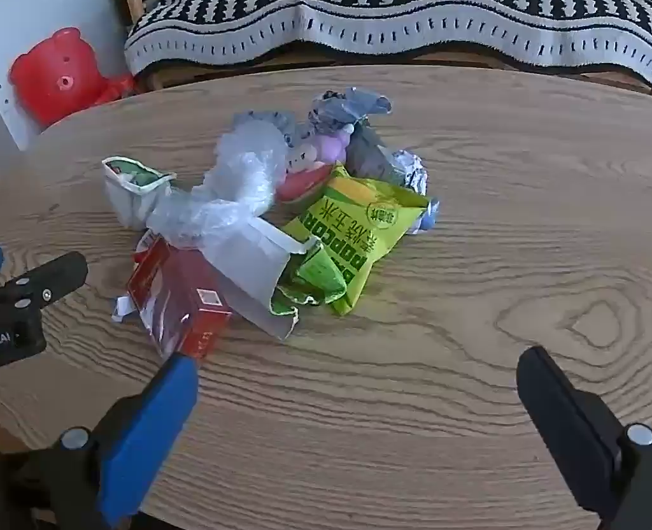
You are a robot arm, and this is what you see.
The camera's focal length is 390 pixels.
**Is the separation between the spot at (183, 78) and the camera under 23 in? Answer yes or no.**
no

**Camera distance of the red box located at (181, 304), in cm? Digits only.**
23.0

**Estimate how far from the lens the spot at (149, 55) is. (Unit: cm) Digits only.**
101.1

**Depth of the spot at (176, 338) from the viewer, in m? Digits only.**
0.225

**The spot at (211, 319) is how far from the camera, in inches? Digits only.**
8.8

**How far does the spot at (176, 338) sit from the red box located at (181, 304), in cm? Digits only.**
2.1

